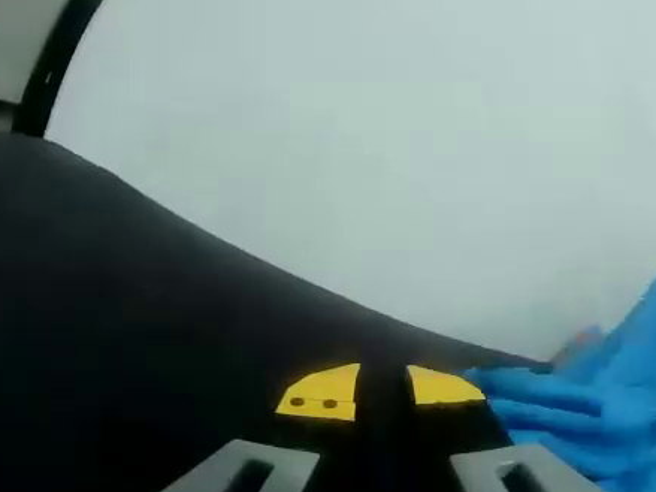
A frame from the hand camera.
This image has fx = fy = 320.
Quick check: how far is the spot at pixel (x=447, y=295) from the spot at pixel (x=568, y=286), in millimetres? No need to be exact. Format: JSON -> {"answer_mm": 198}
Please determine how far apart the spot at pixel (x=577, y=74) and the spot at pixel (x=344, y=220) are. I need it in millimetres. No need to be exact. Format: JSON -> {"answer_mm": 398}
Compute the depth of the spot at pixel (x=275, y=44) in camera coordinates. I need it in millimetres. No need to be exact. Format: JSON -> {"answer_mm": 314}
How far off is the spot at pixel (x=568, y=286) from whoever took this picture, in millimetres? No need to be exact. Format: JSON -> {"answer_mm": 359}
